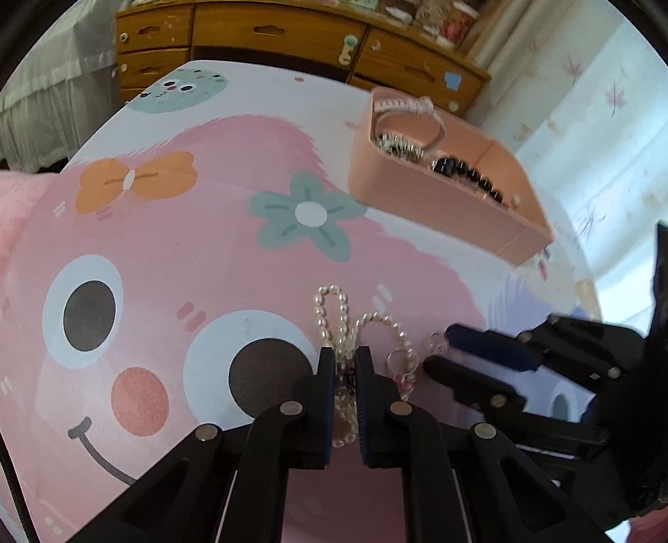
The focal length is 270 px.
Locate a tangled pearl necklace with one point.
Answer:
[336, 314]

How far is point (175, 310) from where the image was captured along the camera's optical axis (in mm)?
122

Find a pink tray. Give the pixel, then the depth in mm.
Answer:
(429,199), 176 mm

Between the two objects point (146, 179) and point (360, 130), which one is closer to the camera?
point (146, 179)

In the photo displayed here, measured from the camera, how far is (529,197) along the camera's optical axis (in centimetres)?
21.1

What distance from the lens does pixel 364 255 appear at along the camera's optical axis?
170 mm

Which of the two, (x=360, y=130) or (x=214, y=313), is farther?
(x=360, y=130)

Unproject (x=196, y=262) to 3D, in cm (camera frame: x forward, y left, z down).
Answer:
(13.8, 7.6, -0.6)

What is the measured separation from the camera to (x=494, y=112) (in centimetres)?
51.8

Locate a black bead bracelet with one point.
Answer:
[469,175]

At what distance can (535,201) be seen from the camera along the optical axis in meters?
0.203

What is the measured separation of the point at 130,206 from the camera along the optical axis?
141mm

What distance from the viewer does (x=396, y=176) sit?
0.164 m

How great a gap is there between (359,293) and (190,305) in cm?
9.4

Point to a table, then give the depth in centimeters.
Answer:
[234, 261], 14.5 centimeters

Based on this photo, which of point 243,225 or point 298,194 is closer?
point 243,225

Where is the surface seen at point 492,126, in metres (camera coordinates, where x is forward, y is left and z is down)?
(0.522, -0.387, -0.365)

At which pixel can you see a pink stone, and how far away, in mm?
(400, 363), 143 mm

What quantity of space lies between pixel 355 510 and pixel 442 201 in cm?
19.6

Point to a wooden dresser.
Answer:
[270, 35]

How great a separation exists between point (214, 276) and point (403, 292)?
0.366 ft

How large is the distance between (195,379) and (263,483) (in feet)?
0.277

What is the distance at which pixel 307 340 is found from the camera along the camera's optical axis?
0.445 feet
